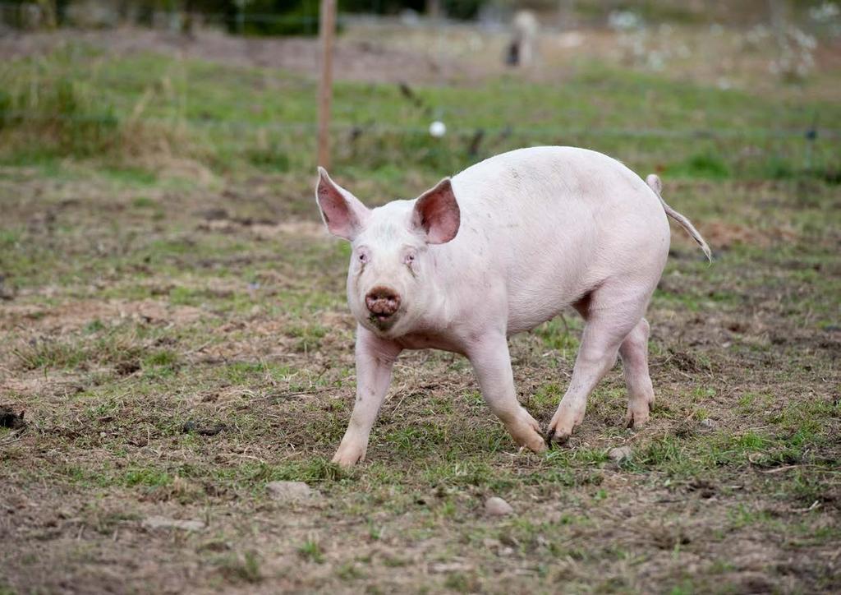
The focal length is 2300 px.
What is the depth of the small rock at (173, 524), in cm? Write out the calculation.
Endpoints: (142, 522), (205, 525)
Actual size ≈ 19.7 cm
Size in the image = √((205 - 142)² + (525 - 522)²) = 63 px
Distance = focal length · actual size / size in the image = 2300 · 19.7 / 63 = 719.2 cm
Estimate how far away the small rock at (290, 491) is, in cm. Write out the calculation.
Endpoints: (267, 490), (320, 493)
Actual size ≈ 17.6 cm
Size in the image = √((320 - 267)² + (493 - 490)²) = 53 px
Distance = focal length · actual size / size in the image = 2300 · 17.6 / 53 = 763.8 cm
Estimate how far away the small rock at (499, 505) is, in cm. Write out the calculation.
Endpoints: (484, 506), (513, 510)
Actual size ≈ 9.4 cm
Size in the image = √((513 - 484)² + (510 - 506)²) = 29 px
Distance = focal length · actual size / size in the image = 2300 · 9.4 / 29 = 745.5 cm
